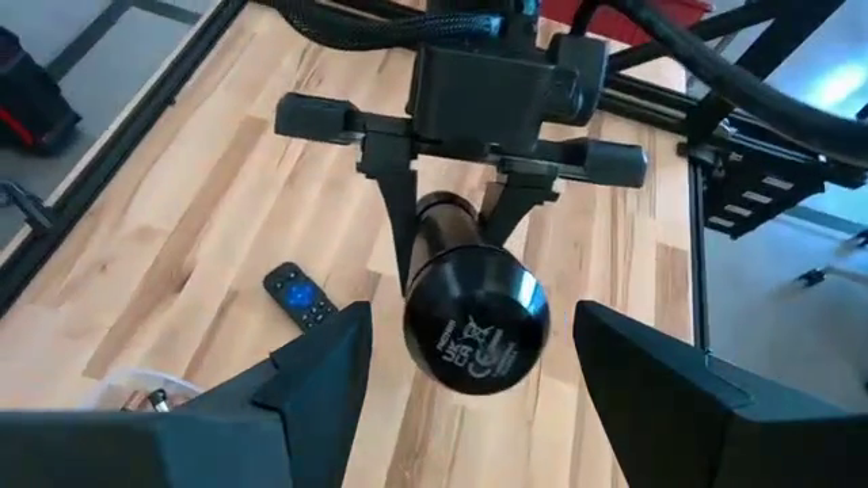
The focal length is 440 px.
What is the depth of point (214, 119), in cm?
57.0
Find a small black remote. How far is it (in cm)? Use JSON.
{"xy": [299, 294], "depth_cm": 45.9}
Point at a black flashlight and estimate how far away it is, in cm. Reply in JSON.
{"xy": [468, 305], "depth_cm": 12.2}
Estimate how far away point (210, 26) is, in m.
0.62
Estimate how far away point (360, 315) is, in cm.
9.6
